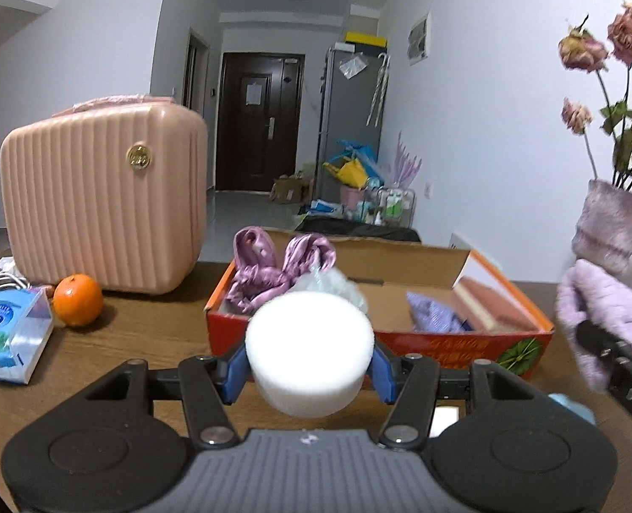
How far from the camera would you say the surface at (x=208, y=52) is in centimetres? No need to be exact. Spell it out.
three hundred twenty-five centimetres
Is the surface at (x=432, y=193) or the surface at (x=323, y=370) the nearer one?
the surface at (x=323, y=370)
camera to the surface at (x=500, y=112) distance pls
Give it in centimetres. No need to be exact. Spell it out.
one hundred three centimetres
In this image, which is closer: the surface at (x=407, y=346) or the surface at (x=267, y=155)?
the surface at (x=407, y=346)
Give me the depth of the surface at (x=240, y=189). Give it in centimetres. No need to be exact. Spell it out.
four hundred sixty-seven centimetres
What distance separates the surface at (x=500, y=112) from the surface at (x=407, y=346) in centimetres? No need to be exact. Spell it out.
one hundred twenty-three centimetres
